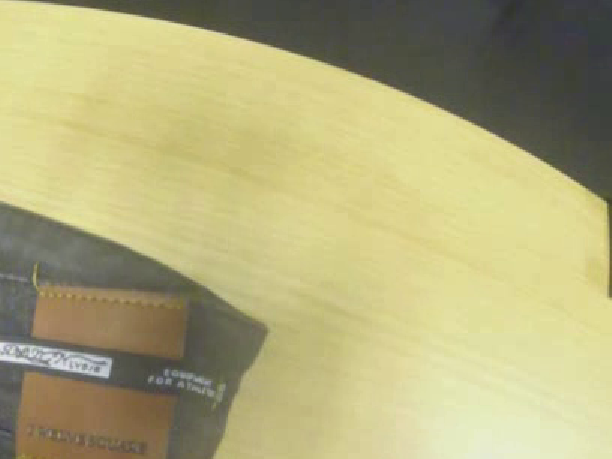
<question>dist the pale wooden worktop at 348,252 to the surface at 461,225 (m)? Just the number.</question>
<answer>0.058</answer>
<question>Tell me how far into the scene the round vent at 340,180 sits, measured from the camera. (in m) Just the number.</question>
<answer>Not visible</answer>
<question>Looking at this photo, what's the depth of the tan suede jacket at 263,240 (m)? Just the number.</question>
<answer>Can't see any tan suede jacket</answer>
